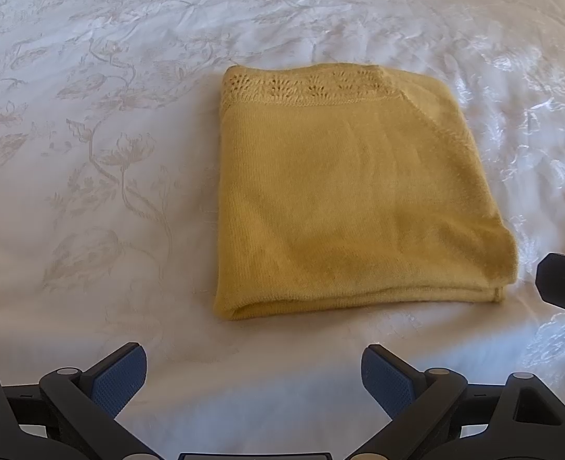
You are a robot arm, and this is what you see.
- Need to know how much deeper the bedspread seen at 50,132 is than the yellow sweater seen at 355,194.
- Roughly 7.3 centimetres.
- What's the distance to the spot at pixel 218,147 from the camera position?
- It's roughly 30.0 centimetres from the lens.
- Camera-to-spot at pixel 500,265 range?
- 21.8 centimetres from the camera.
